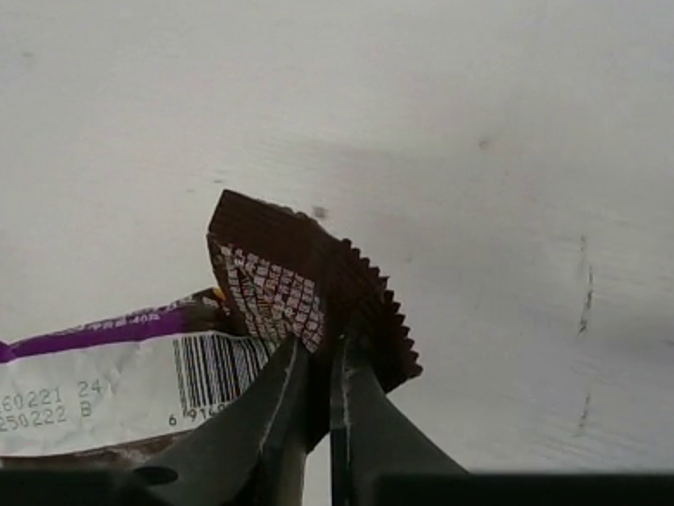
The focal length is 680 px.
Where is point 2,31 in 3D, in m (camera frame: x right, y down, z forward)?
(-0.196, -0.130, 0.403)

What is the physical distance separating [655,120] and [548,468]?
0.128 m

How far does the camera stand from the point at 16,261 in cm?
38.9

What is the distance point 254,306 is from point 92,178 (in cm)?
24.4

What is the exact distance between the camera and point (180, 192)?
0.330 m

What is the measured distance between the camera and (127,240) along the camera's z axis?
13.65 inches

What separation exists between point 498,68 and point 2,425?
0.662 ft

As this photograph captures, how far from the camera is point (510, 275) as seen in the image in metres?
0.249

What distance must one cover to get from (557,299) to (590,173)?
0.046 m

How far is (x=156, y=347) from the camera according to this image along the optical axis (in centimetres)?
15.4

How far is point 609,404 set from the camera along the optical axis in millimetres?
231

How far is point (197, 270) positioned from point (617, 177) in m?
0.190

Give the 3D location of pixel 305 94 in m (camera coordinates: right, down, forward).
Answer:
(-0.014, -0.069, 0.297)

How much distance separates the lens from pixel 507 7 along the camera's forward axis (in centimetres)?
25.3

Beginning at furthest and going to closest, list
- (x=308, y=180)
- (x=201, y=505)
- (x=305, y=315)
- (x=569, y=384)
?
1. (x=308, y=180)
2. (x=569, y=384)
3. (x=305, y=315)
4. (x=201, y=505)

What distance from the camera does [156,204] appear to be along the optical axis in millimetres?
338

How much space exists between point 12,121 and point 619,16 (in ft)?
1.074

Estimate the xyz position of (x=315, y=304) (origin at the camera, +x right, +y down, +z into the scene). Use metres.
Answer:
(-0.004, 0.011, 0.138)

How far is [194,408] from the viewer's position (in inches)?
5.98

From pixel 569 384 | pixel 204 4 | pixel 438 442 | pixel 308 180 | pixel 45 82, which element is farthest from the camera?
pixel 45 82

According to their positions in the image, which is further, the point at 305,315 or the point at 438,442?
the point at 305,315

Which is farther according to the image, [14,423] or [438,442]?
[14,423]
